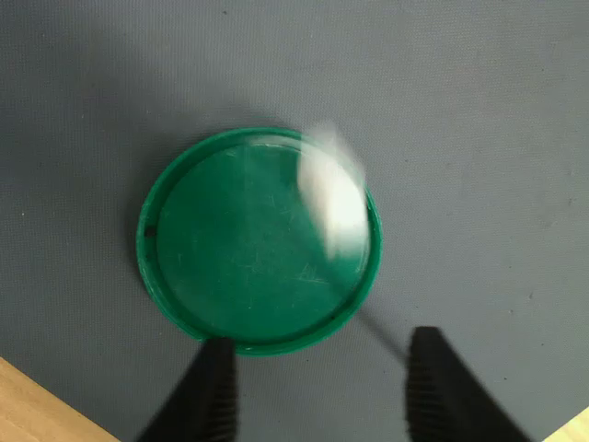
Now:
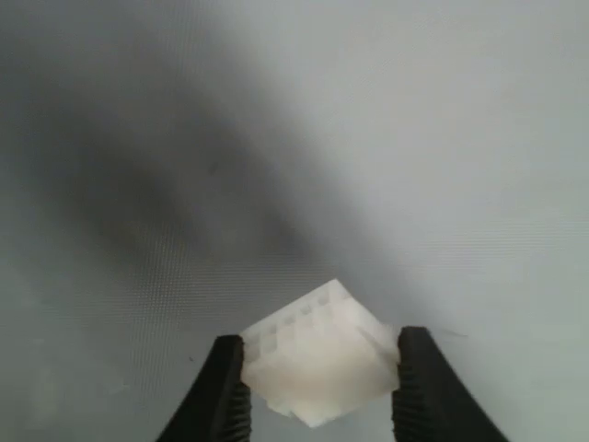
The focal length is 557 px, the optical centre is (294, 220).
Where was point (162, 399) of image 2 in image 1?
[198, 72]
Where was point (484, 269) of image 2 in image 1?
out of view
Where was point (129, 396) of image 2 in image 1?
[168, 69]
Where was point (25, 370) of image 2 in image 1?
[72, 41]
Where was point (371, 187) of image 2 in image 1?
out of view
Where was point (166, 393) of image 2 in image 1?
[201, 66]
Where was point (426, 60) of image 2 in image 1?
out of view
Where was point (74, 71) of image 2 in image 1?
out of view
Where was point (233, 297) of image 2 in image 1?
out of view
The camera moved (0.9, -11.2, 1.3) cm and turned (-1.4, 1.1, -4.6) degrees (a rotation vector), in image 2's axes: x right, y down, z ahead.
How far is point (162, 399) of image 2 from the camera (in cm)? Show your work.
Match in image 1: (198, 72)
Lens distortion: small
Corrected for the turn = (198, 72) rotated by (1.4, -1.1, 4.6) degrees = (199, 49)
Shift in y = 49 − 399 = -350 px
Pixels from centre = 49 − 220 = -171 px
Depth = (focal length × move down − pixels from centre × move ahead) / shift = (557 × (-11.2) − (-171) × 1.3) / (-350) = (-6238.4 − (-222.3)) / (-350) = -6016.1 / (-350) = 17.2 cm
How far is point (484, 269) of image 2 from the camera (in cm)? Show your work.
Match in image 1: out of view, so can't triangulate
Depth ≈ 16.5 cm
